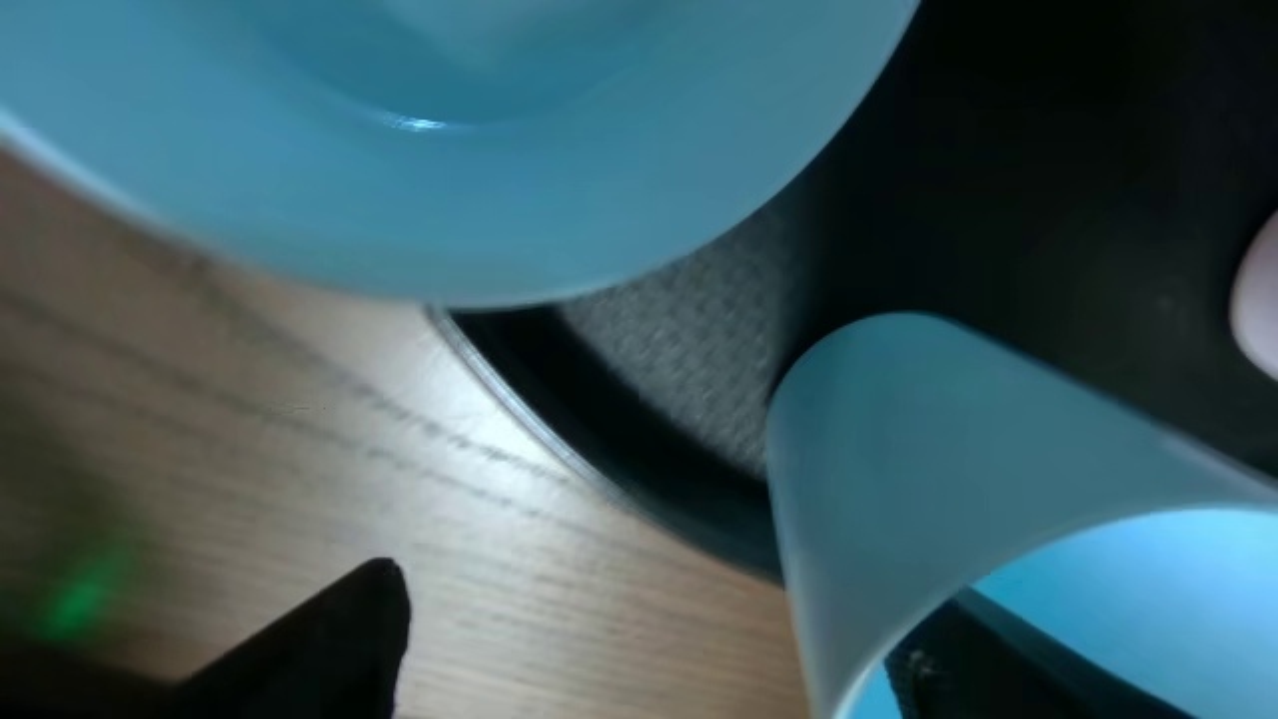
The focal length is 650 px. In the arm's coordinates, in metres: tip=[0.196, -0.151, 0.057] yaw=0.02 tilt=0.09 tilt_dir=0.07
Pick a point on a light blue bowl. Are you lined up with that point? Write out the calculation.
Light blue bowl: at (476, 152)
Going straight down, the gripper lands at: (617, 390)
Error right in the picture ≈ -0.023 m
Error up in the picture ≈ 0.056 m
Picture right, in the arm's axes = (cos(yaw), sin(yaw)) = (cos(0.02), sin(0.02)) = (1.000, 0.020)
Picture up, in the arm's axes = (-sin(yaw), cos(yaw)) = (-0.020, 1.000)
Move = error right × picture right + error up × picture up = -0.023 × (1.000, 0.020) + 0.056 × (-0.020, 1.000) = (-0.024, 0.056) m
Target = tip + move = (0.196, -0.151) + (-0.024, 0.056) = (0.172, -0.095) m
Length of the move = √((-0.024)² + 0.056²) = 0.061 m
Lined up (within 0.02 m)? 0.061 ≥ 0.02, so no
